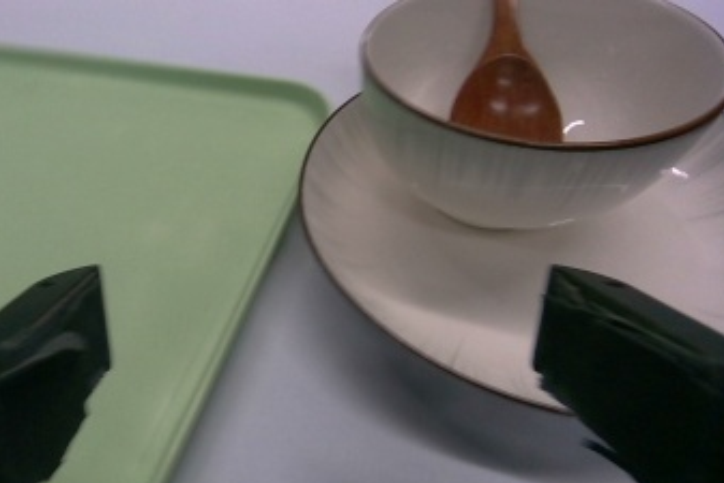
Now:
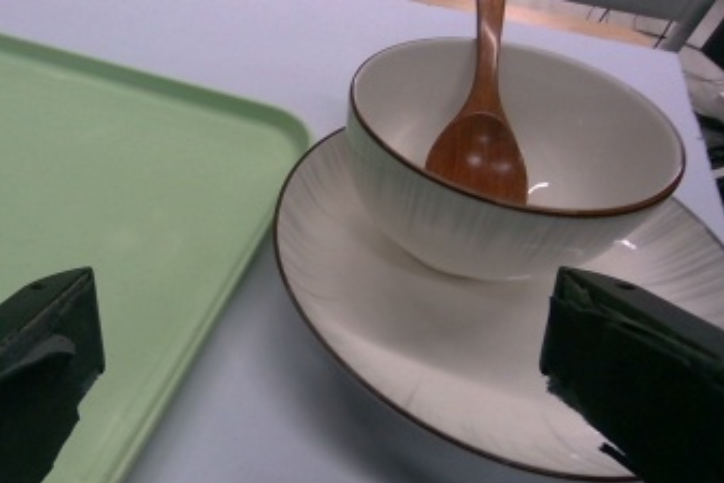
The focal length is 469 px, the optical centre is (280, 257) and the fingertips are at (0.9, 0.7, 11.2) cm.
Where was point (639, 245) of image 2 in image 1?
[693, 173]
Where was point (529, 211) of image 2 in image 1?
[562, 149]
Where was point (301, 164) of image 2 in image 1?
[321, 134]
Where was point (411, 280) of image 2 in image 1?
[445, 238]
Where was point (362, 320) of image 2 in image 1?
[398, 285]
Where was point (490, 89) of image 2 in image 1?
[512, 29]
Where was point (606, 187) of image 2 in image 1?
[649, 113]
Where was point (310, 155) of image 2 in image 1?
[329, 124]
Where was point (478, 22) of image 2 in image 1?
out of view
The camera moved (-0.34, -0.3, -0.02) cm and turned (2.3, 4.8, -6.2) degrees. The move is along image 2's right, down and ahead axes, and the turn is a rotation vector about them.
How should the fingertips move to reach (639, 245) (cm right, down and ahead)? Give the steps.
Match in image 1: (693, 173)
Lens distortion: small
Without the rotation = (693, 173) rotated by (-2.3, -4.8, 6.2) degrees = (631, 237)
Disparity in x = 631 - 639 = -8 px, too small to triangulate
Estimated depth ≈ 20.6 cm
Right of the camera = (x - centre x) * depth / focal length = (639 - 280) * 20.6 / 469 = 15.8 cm
Down from the camera = (y - centre y) * depth / focal length = (245 - 257) * 20.6 / 469 = -0.5 cm
Offset = (right, down, depth) - fingertips = (15.8, -0.5, 20.6) - (0.9, 0.7, 11.2) = (14.9, -1.2, 9.4) cm
If I closed now, would that point be between the fingertips? no
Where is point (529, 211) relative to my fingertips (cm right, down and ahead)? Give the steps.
Match in image 1: (562, 149)
Lens distortion: small
Without the rotation = (562, 149) rotated by (-2.3, -4.8, 6.2) degrees = (518, 200)
Disparity in x = 518 - 529 = -11 px
Pixels from centre = 518 - 280 = 238 px
Depth = (focal length * move right - pixels from centre * move ahead) / disparity = (469 * (-0.34) - 238 * (-0.02)) / (-11) = (-159.46 - (-4.76)) / (-11) = -154.7 / (-11) = 14.1 cm
Right of the camera = (x - centre x) * depth / focal length = (529 - 280) * 14.1 / 469 = 7.5 cm
Down from the camera = (y - centre y) * depth / focal length = (211 - 257) * 14.1 / 469 = -1.4 cm
Offset = (right, down, depth) - fingertips = (7.5, -1.4, 14.1) - (0.9, 0.7, 11.2) = (6.6, -2.1, 2.9) cm
If I closed now, would that point be between the fingertips? no
